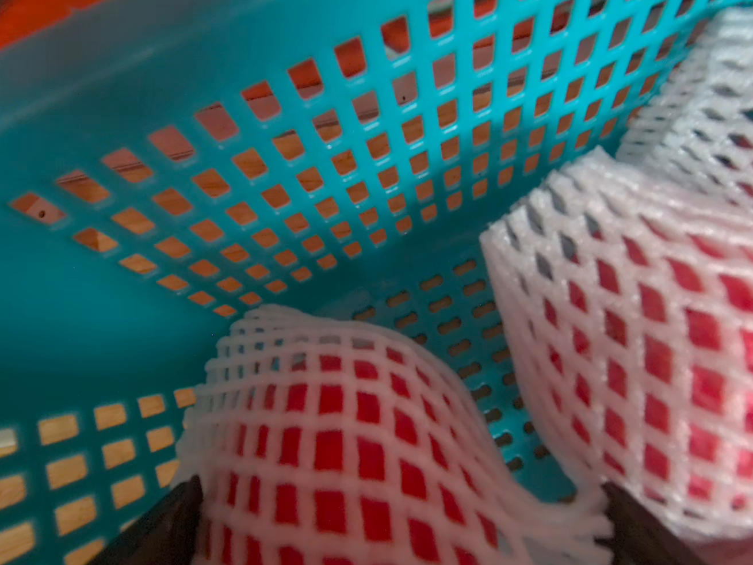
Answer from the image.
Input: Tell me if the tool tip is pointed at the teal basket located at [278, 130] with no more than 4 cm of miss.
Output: no
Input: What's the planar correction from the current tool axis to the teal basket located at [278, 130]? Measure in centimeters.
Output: It's 2.9 cm to the left and 7.7 cm up.
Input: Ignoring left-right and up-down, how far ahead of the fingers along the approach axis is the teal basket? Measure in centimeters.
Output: Still 3.5 cm.
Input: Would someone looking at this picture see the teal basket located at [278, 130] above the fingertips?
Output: Yes.
